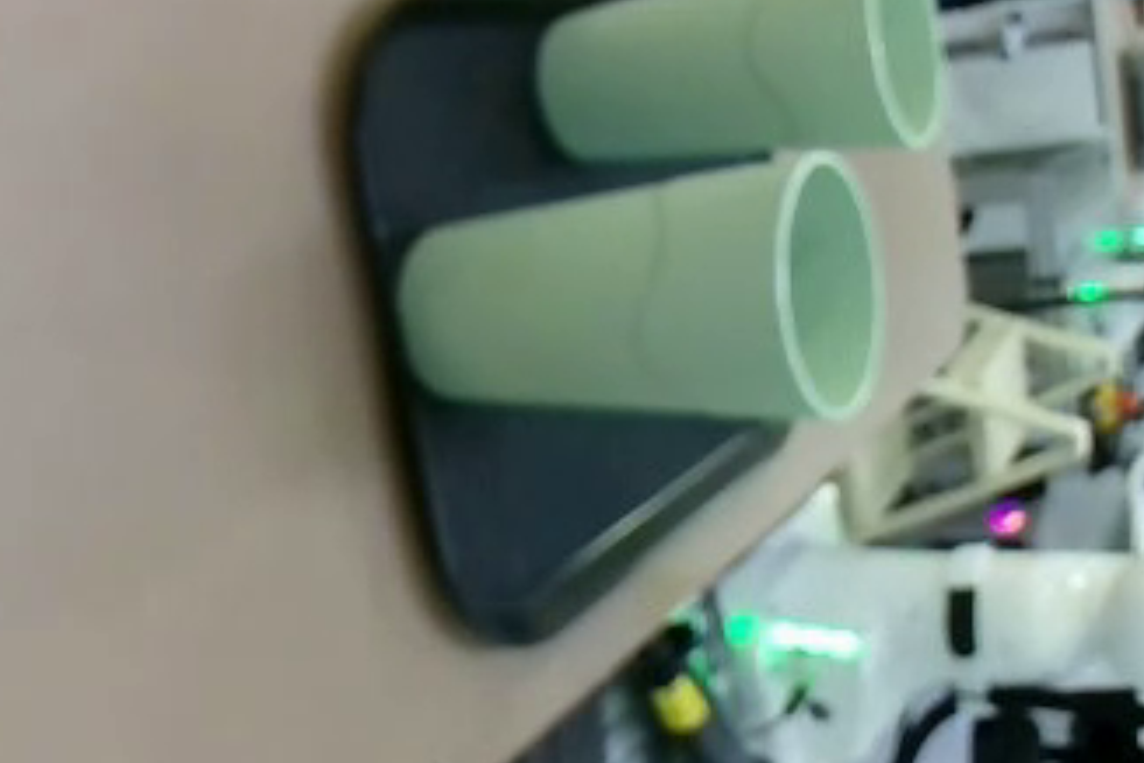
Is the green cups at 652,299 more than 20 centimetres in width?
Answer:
no
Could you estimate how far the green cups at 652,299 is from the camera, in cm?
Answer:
40.1 centimetres
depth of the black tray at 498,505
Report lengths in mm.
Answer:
505 millimetres
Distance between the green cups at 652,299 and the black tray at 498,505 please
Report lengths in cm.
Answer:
14.8 centimetres
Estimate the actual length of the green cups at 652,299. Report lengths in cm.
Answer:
17.7 centimetres
